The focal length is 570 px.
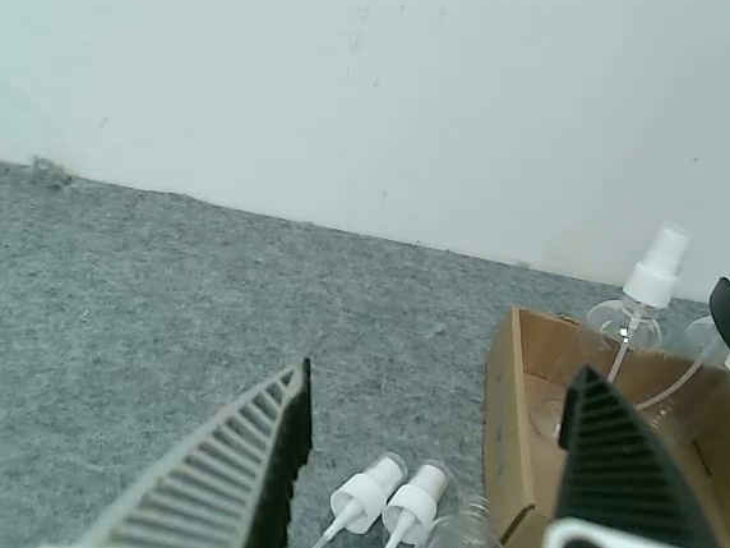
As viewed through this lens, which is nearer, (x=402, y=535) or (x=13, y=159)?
(x=402, y=535)

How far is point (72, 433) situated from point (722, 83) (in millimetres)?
590

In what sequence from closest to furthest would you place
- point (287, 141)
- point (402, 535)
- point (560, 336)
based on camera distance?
1. point (402, 535)
2. point (560, 336)
3. point (287, 141)

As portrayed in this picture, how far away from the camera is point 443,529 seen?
0.322 m

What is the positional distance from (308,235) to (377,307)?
117 mm

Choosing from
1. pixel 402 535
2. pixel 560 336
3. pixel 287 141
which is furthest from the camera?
pixel 287 141

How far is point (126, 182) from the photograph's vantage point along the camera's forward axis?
0.613 metres

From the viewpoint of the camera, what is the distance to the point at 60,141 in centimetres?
59.5

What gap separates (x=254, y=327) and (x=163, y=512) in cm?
38.1

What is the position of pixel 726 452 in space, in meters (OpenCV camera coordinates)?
(0.258, 0.127, 0.406)

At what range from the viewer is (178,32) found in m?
0.529

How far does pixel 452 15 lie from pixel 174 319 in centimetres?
34.5

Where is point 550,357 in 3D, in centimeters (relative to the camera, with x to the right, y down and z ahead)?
(15.0, 6.7, 46.2)

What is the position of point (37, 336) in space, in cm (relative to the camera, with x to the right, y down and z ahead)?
(-22.8, 4.4, 40.7)

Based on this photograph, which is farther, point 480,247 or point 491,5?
point 480,247

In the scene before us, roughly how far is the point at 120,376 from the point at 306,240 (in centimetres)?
23.5

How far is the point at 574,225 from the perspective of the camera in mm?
615

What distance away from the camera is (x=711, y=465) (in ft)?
1.365

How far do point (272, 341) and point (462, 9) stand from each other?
1.060 feet

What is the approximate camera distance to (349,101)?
0.555 metres

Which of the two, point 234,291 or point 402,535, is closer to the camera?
point 402,535

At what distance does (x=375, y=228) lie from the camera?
24.75 inches

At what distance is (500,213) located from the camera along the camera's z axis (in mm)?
614
